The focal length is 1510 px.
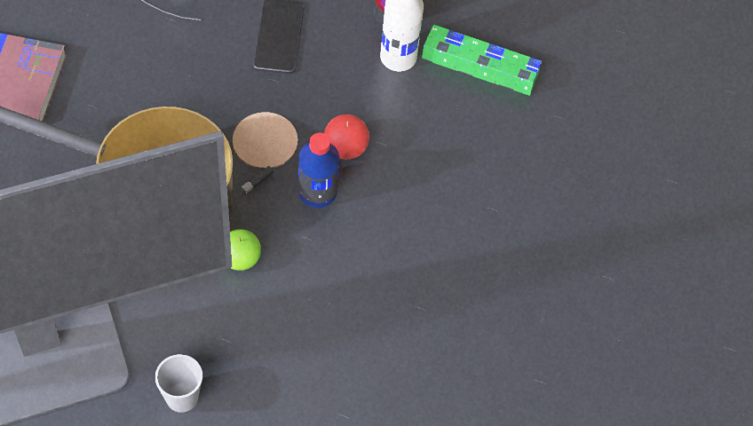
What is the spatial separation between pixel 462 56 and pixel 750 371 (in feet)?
2.20

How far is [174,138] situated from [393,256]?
1.269 ft

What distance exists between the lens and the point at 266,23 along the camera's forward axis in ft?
8.13

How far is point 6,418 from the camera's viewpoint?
2121 mm

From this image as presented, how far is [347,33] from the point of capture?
2487 millimetres

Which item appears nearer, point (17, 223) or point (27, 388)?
point (17, 223)

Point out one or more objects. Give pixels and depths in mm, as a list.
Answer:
- plug [257,179]: 2327 mm
- coaster [265,140]: 2373 mm

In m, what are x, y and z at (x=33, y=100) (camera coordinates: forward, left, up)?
(2.358, 0.538, 0.176)

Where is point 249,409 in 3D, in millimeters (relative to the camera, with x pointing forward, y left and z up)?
(2158, 181, -282)

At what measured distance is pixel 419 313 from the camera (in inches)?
88.42

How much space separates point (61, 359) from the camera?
216.9cm

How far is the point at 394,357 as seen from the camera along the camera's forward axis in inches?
86.99

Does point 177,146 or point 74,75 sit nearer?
point 177,146

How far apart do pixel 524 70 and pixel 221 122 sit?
0.49m

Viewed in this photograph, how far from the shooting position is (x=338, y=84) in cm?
243.6

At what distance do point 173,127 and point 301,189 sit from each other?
0.22 meters

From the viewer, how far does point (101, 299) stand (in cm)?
207.7

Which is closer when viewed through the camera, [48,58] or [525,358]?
[525,358]
